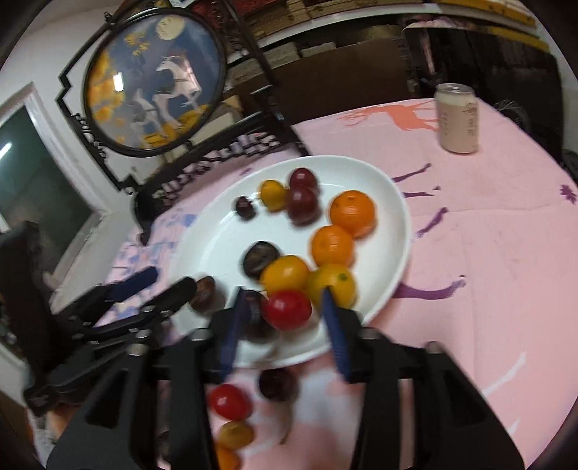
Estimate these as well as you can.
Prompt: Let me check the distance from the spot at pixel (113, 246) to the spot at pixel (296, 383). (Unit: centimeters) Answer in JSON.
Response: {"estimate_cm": 134.5}

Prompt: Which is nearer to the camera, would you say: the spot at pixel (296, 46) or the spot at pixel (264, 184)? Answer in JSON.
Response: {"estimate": "spot at pixel (264, 184)"}

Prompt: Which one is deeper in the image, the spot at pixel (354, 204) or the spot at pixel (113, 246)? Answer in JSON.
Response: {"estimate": "spot at pixel (113, 246)"}

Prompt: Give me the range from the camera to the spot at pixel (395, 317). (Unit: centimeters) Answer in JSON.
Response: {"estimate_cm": 14.2}

